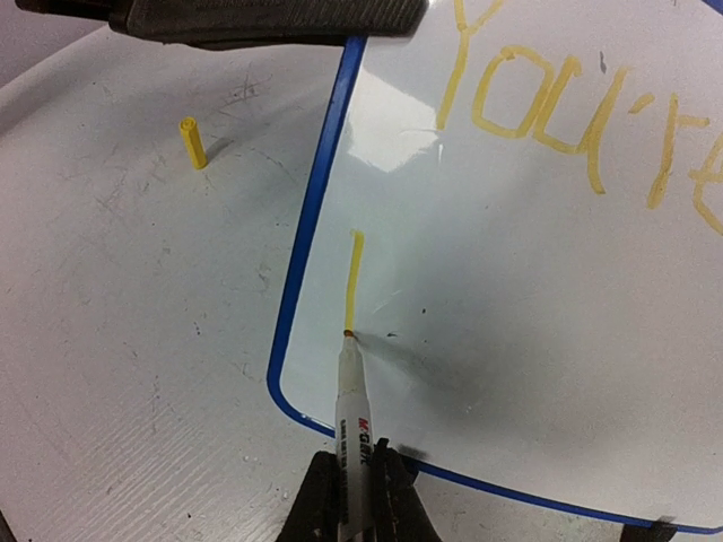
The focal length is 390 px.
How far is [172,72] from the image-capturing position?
1.110ft

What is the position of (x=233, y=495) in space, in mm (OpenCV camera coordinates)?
(-60, 112, 167)

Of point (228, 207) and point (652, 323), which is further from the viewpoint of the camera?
point (228, 207)

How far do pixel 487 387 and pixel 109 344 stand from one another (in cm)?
20.7

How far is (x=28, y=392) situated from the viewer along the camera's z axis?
177 millimetres

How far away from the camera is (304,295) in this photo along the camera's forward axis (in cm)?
13.7

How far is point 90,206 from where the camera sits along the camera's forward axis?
249 millimetres

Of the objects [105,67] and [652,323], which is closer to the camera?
[652,323]

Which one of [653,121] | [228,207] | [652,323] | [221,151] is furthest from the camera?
[221,151]

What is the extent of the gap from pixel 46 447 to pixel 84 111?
31.8 cm

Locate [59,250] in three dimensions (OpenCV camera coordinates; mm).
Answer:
(-215, -16, 228)

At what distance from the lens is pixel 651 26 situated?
70 millimetres

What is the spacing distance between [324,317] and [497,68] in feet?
0.327

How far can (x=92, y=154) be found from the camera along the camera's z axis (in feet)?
0.905

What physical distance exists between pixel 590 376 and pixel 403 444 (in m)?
0.081

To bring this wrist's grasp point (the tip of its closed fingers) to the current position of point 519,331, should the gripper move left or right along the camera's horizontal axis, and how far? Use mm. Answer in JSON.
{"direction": "right", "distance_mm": 52}

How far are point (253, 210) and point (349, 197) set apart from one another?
5.94 inches

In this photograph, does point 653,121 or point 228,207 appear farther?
point 228,207

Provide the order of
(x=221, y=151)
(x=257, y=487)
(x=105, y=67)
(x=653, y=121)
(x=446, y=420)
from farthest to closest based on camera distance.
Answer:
(x=105, y=67) > (x=221, y=151) > (x=257, y=487) > (x=446, y=420) > (x=653, y=121)

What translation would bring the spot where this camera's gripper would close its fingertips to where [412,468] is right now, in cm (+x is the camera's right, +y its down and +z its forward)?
(2.4, 3.7, 6.5)

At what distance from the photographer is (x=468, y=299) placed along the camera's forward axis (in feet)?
0.395

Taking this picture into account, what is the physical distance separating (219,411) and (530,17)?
21.3 centimetres

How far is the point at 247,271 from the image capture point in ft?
0.756

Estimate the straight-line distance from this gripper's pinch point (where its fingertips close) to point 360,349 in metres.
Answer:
0.052

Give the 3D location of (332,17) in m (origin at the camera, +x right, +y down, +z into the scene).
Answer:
(-0.006, -0.068, 0.088)

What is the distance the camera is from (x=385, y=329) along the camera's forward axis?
0.134 metres

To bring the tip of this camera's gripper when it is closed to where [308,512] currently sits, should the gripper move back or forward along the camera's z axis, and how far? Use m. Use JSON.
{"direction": "back", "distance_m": 0.025}
